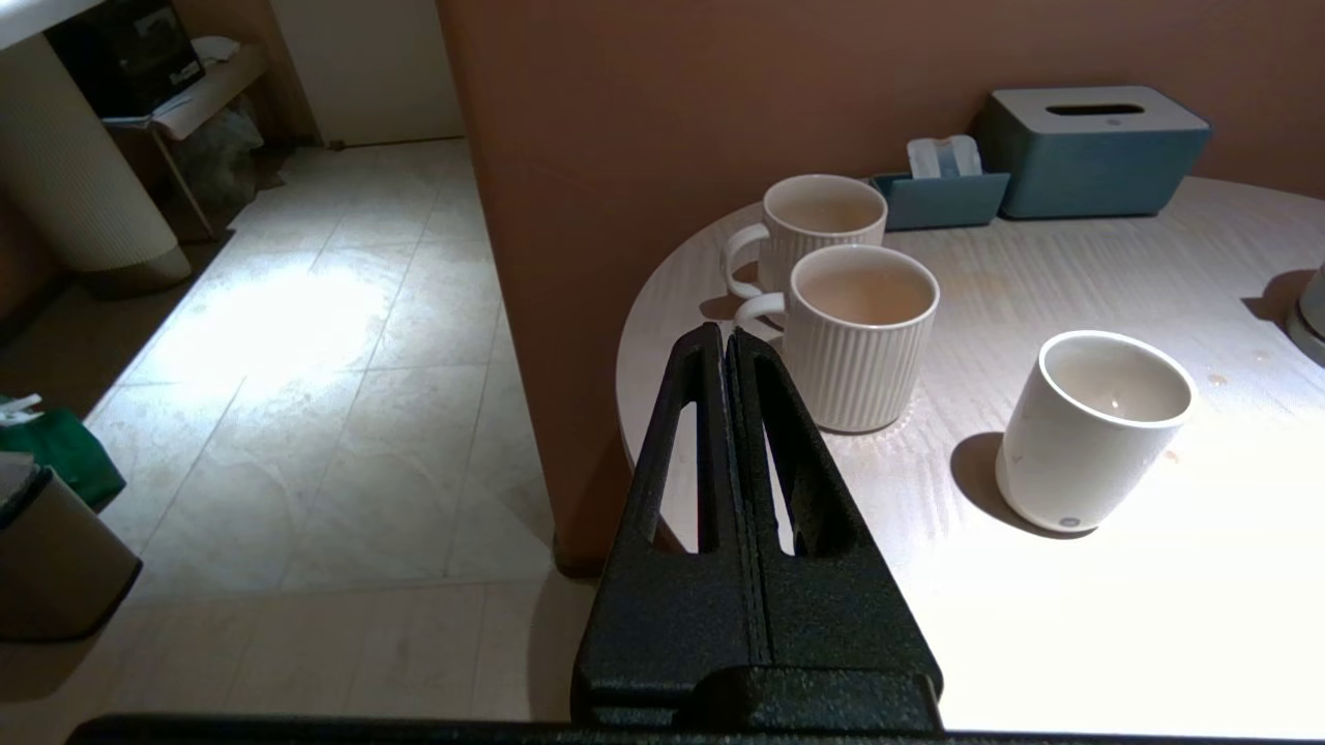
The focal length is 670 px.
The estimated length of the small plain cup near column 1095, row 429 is 121 millimetres.
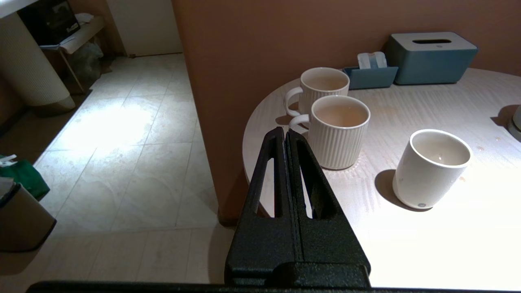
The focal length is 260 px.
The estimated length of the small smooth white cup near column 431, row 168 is 120 millimetres.
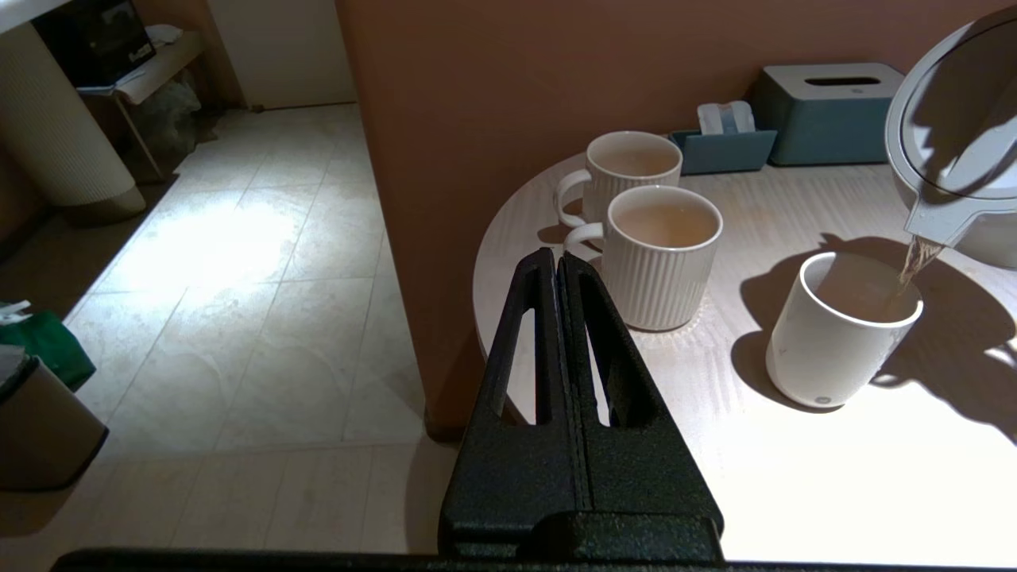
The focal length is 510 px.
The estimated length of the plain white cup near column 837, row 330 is 119 millimetres.
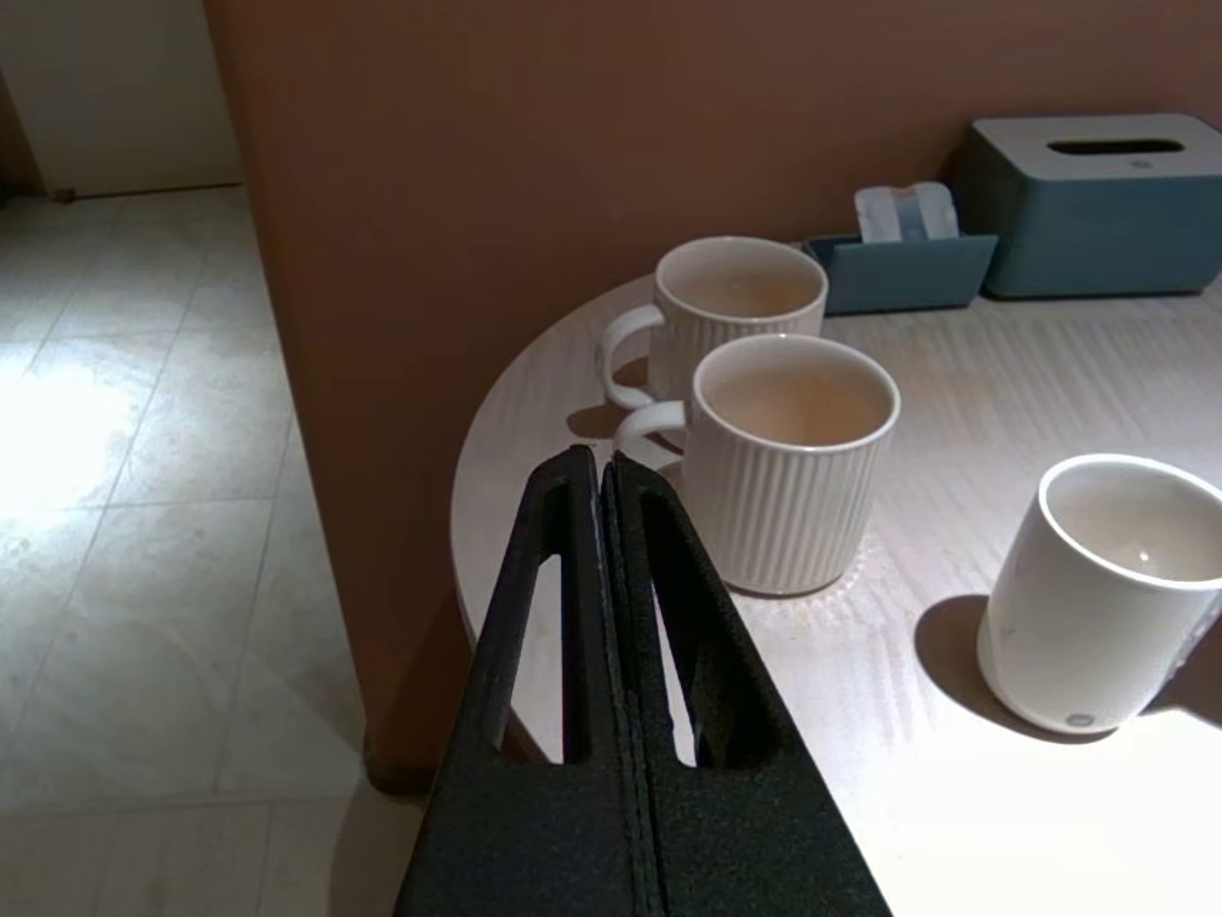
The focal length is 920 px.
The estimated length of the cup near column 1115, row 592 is 119 millimetres.
